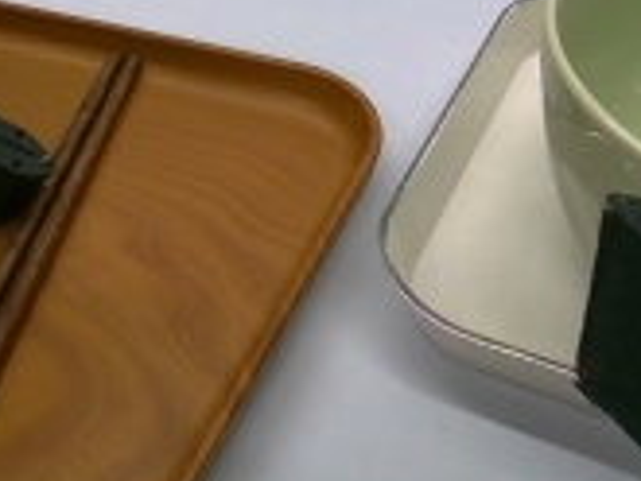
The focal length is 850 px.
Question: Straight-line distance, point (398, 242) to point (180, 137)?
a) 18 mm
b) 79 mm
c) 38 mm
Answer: b) 79 mm

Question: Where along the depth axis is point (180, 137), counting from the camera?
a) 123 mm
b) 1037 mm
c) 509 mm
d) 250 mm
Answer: d) 250 mm

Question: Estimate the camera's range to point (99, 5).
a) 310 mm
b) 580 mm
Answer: a) 310 mm

